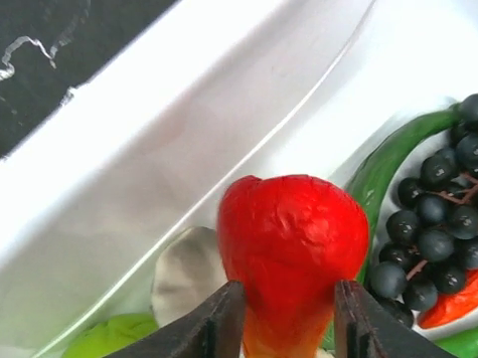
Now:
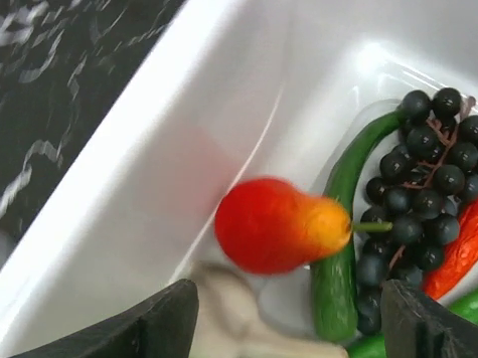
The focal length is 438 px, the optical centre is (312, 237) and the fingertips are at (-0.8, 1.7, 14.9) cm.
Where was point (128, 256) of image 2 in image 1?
[127, 210]
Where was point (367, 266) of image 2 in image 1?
[387, 276]
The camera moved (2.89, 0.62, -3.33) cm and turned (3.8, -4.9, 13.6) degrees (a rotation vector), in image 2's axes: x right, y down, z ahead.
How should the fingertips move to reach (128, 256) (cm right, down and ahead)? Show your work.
In image 1: (127, 210)
Lens distortion: small
Without the rotation = (127, 210) rotated by (-3.8, 4.9, -13.6) degrees = (171, 278)
Parallax in x = 171 - 128 = 43 px
Pixels from centre = 171 - 312 = -141 px
Depth = (focal length * move right - pixels from centre * move ahead) / parallax = (438 * 2.89 - (-141) * (-3.33)) / 43 = (1265.82 - 469.53) / 43 = 796.29 / 43 = 18.5 cm
Right of the camera = (x - centre x) * depth / focal length = (128 - 312) * 18.5 / 438 = -7.8 cm
Down from the camera = (y - centre y) * depth / focal length = (256 - 237) * 18.5 / 438 = 0.8 cm
From the fingertips = (right, down, depth) - fingertips = (-7.8, 0.8, 18.5) - (-0.8, 1.7, 14.9) = (-7.0, -0.9, 3.6) cm
Is that point where the fingertips would close? no
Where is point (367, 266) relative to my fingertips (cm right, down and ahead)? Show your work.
In image 1: (387, 276)
Lens distortion: small
Without the rotation = (387, 276) rotated by (-3.8, 4.9, -13.6) degrees = (437, 282)
Parallax in x = 437 - 367 = 70 px
Pixels from centre = 437 - 312 = 125 px
Depth = (focal length * move right - pixels from centre * move ahead) / parallax = (438 * 2.89 - 125 * (-3.33)) / 70 = (1265.82 - (-416.25)) / 70 = 1682.07 / 70 = 24.0 cm
Right of the camera = (x - centre x) * depth / focal length = (367 - 312) * 24.0 / 438 = 3.0 cm
Down from the camera = (y - centre y) * depth / focal length = (266 - 237) * 24.0 / 438 = 1.6 cm
From the fingertips = (right, down, depth) - fingertips = (3.0, 1.6, 24.0) - (-0.8, 1.7, 14.9) = (3.8, -0.1, 9.1) cm
Is that point where the fingertips would close? no
